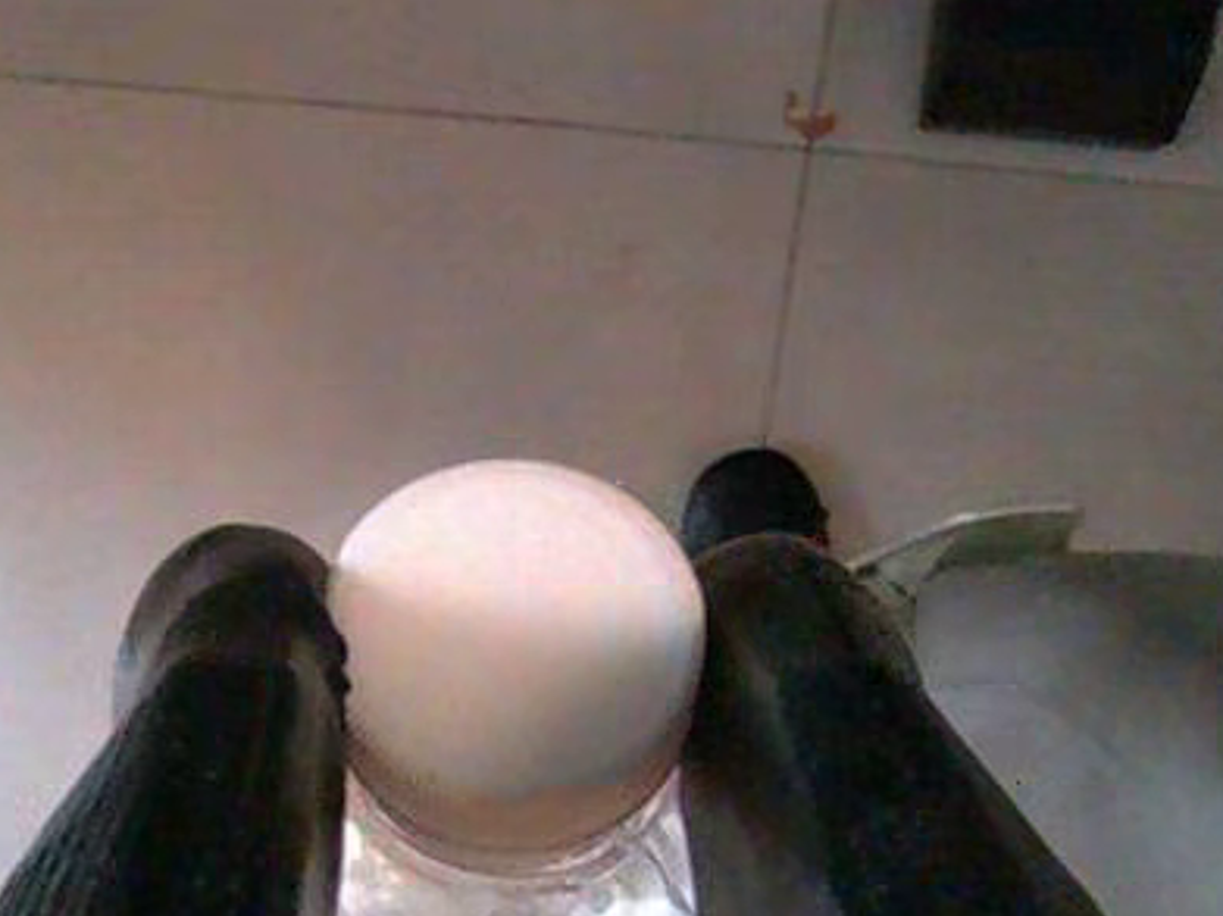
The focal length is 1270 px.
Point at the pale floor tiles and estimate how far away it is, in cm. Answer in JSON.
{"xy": [104, 314], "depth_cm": 66.2}
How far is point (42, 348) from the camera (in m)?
0.671
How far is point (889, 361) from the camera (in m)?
0.602
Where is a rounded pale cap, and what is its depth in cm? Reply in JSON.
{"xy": [517, 636], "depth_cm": 8.8}
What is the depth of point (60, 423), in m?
0.672
